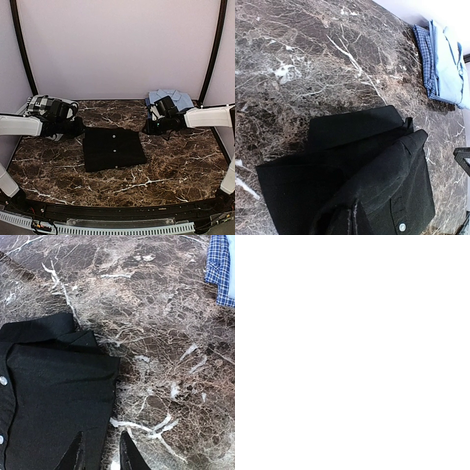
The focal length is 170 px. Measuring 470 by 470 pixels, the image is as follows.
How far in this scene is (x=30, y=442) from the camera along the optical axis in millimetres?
163

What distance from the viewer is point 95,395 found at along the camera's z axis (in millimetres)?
165

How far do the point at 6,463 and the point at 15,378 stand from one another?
127 millimetres

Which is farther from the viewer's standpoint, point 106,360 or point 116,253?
point 116,253

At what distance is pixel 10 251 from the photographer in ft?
1.051

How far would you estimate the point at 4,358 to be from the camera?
0.509 feet

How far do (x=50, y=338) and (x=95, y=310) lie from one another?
2.62 inches

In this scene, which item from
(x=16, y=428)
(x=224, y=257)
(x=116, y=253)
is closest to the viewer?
(x=224, y=257)

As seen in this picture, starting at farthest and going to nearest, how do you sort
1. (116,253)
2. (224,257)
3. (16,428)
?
1. (116,253)
2. (16,428)
3. (224,257)

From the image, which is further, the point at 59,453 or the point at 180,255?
the point at 180,255

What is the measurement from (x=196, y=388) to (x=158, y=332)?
7.0 centimetres

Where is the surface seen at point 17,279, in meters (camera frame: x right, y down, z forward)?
(-0.197, -0.148, 0.274)

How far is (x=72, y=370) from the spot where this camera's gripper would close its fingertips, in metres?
0.080

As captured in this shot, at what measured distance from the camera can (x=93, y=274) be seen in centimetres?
21.4

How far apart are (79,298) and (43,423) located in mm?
164

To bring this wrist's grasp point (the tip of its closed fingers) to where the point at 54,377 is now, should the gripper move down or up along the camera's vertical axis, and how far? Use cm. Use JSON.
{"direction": "up", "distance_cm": 2.6}

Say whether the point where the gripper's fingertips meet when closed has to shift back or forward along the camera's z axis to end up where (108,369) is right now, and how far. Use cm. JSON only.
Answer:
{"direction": "forward", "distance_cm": 6.3}

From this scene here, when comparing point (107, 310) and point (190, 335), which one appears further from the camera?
point (107, 310)

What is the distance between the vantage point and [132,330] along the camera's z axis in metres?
0.182

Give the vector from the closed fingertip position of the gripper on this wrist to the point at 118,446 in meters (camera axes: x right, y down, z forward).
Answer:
(0.011, 0.049, 0.069)

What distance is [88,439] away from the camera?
15.7 cm

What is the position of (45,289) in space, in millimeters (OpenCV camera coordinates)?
(-113, -102, 238)

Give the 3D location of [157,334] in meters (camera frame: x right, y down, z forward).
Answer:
(0.042, -0.019, 0.173)

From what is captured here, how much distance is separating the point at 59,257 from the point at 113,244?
97 mm

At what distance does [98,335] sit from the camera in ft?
0.633

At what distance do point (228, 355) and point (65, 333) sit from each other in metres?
0.184

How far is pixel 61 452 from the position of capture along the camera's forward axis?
15.6 centimetres
